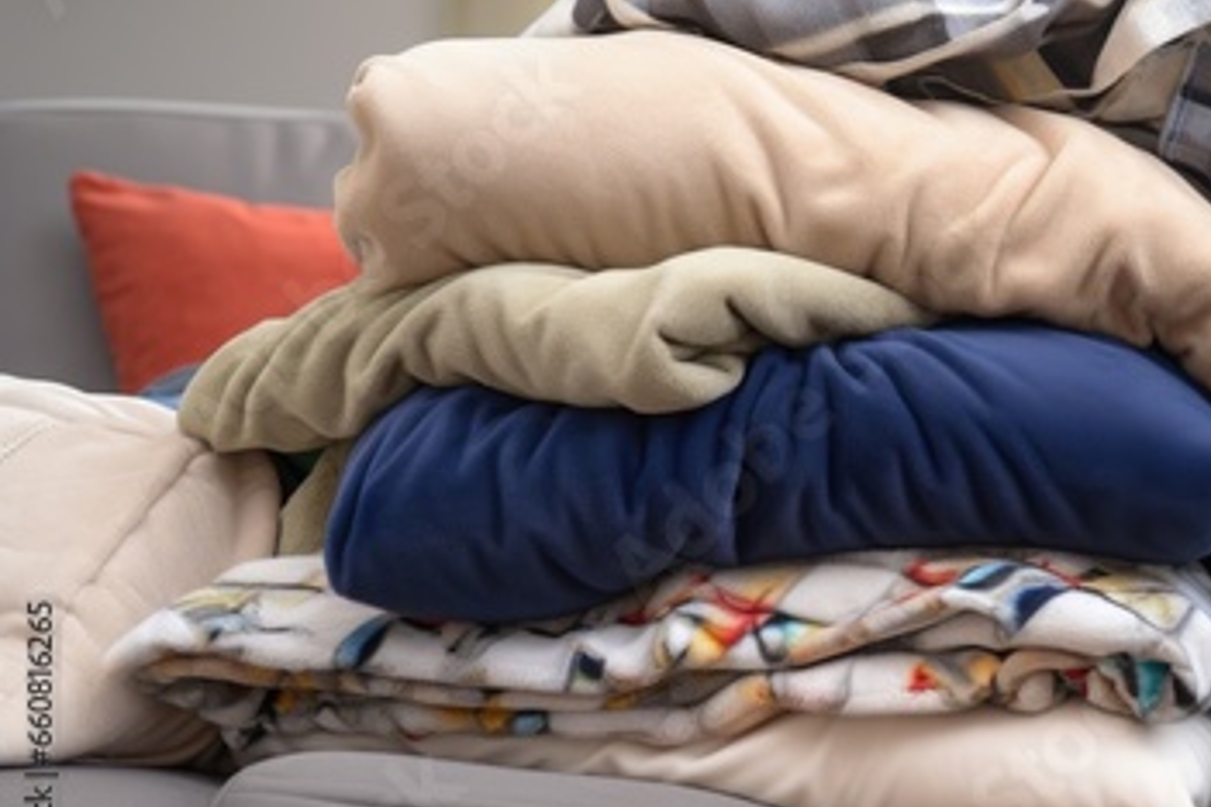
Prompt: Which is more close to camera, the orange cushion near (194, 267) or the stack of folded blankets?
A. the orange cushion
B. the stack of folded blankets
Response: B. the stack of folded blankets

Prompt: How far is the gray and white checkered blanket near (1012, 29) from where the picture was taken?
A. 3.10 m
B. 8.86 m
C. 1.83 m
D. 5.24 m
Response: C. 1.83 m

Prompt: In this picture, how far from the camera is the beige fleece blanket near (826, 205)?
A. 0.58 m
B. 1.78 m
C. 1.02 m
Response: B. 1.78 m

